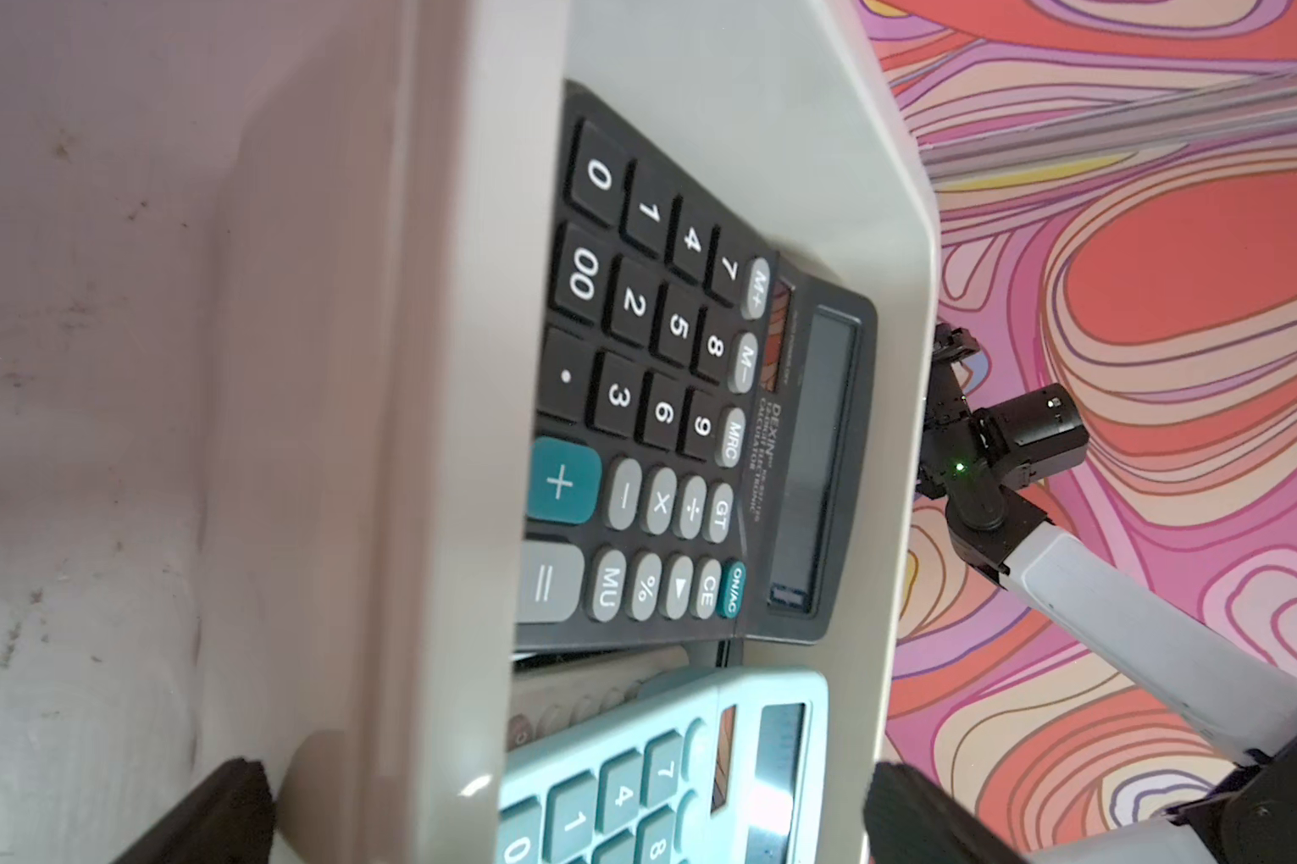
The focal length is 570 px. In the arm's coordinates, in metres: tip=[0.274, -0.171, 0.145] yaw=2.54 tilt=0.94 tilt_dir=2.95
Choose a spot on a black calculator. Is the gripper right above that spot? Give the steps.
Black calculator: pixel (706, 354)
Spot straight below the gripper: (266, 610)
Gap right in the image ≈ 0.074 m
Gap up in the image ≈ 0.073 m
Image right, in the arm's axes = (cos(yaw), sin(yaw)) = (cos(2.54), sin(2.54)) = (-0.824, 0.566)
Image up, in the arm's axes = (-sin(yaw), cos(yaw)) = (-0.566, -0.824)
Move = gap right × image right + gap up × image up = 0.074 × (-0.824, 0.566) + 0.073 × (-0.566, -0.824) = (-0.102, -0.018) m
Target = tip + move = (0.274, -0.171) + (-0.102, -0.018) = (0.172, -0.189) m
Length of the move = √((-0.102)² + (-0.018)²) = 0.104 m
Lined up (within 0.02 m)? 0.104 ≥ 0.02, so no
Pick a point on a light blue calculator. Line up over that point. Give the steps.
Light blue calculator: pixel (661, 810)
Spot straight below the gripper: (266, 610)
Gap right in the image ≈ 0.063 m
Gap up in the image ≈ -0.053 m
Image right, in the arm's axes = (cos(yaw), sin(yaw)) = (cos(2.54), sin(2.54)) = (-0.824, 0.566)
Image up, in the arm's axes = (-sin(yaw), cos(yaw)) = (-0.566, -0.824)
Move = gap right × image right + gap up × image up = 0.063 × (-0.824, 0.566) + (-0.053) × (-0.566, -0.824) = (-0.022, 0.079) m
Target = tip + move = (0.274, -0.171) + (-0.022, 0.079) = (0.252, -0.092) m
Length of the move = √((-0.022)² + 0.079²) = 0.082 m
Lined up to begin with (within 0.02 m)? 0.082 ≥ 0.02, so no
